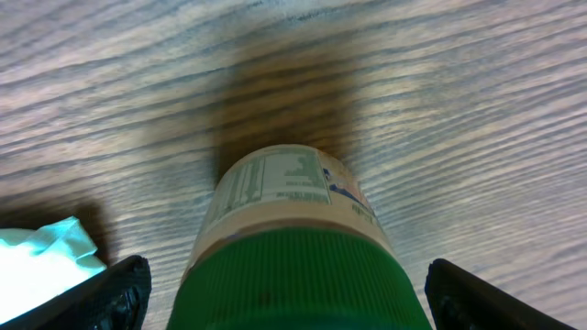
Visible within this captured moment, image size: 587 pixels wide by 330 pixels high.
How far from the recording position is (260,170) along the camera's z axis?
0.11m

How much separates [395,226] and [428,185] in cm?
2.6

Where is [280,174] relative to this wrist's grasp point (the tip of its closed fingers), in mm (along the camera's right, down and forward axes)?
(-3, -31, 4)

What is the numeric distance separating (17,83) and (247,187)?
0.10 meters

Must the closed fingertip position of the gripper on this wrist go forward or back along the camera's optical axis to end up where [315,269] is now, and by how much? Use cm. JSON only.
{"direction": "back", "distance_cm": 3.0}

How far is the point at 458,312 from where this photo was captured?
0.08m

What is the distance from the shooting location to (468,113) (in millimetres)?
127

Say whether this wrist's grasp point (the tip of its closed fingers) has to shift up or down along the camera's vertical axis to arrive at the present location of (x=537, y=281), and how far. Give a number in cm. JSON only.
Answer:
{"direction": "down", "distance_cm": 3.2}

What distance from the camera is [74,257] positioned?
116 millimetres

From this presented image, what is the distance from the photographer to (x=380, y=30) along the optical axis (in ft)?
0.37

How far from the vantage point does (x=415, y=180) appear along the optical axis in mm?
138

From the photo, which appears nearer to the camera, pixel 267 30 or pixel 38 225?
pixel 267 30

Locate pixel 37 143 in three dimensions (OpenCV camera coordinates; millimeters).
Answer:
(-106, -8, 123)

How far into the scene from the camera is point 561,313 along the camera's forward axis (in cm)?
17.8

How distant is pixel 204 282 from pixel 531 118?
0.15 metres

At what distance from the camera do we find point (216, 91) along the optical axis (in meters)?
0.12

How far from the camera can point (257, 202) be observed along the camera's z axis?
8.6 cm

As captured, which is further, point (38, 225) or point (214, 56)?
point (38, 225)

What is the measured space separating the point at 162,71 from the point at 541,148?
16.8 cm

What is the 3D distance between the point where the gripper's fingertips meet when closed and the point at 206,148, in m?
0.06

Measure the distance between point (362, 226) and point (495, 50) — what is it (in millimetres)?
94

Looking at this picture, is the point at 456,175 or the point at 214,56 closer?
the point at 214,56

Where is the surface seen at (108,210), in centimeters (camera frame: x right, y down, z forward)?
(-8.5, 2.2, 13.7)

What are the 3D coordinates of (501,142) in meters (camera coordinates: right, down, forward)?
(0.095, -0.010, 0.132)

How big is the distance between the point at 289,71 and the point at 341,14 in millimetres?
28
